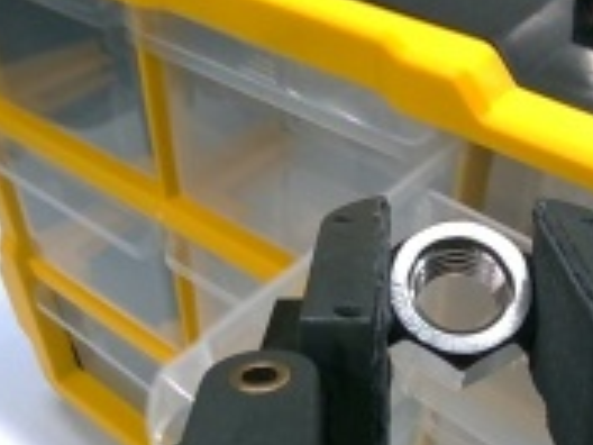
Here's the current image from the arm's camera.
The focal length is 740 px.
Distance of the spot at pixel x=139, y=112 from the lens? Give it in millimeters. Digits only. 276
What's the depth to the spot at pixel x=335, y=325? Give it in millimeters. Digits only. 78
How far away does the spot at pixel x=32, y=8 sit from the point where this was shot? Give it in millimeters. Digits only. 296
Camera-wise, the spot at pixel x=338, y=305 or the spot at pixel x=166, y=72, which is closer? spot at pixel x=338, y=305
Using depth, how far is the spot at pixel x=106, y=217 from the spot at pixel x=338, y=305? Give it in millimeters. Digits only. 247
